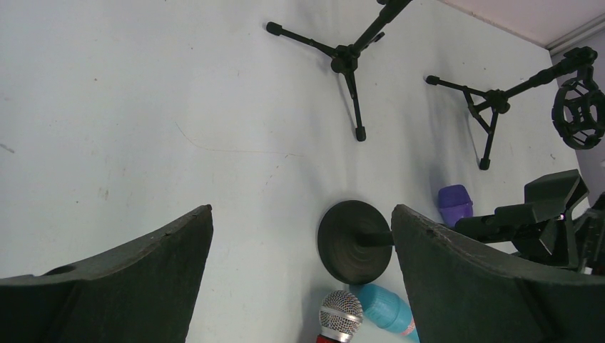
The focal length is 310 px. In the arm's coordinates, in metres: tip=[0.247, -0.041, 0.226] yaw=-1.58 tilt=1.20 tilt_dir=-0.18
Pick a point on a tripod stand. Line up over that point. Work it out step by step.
Tripod stand: at (343, 55)
Going straight down, the gripper lands at: (225, 241)
Error right in the image ≈ 0.144 m
Error up in the image ≈ 0.261 m
Image right, in the arm's axes = (cos(yaw), sin(yaw)) = (cos(-1.58), sin(-1.58)) = (-0.009, -1.000)
Image up, in the arm's axes = (-sin(yaw), cos(yaw)) = (1.000, -0.009)
Move = error right × image right + error up × image up = 0.144 × (-0.009, -1.000) + 0.261 × (1.000, -0.009) = (0.260, -0.146) m
Goal = tip + move = (0.247, -0.041) + (0.260, -0.146) = (0.507, -0.187) m
Distance to move = √(0.260² + (-0.146)²) = 0.298 m
Already lined up (within 0.02 m)? 0.298 ≥ 0.02, so no
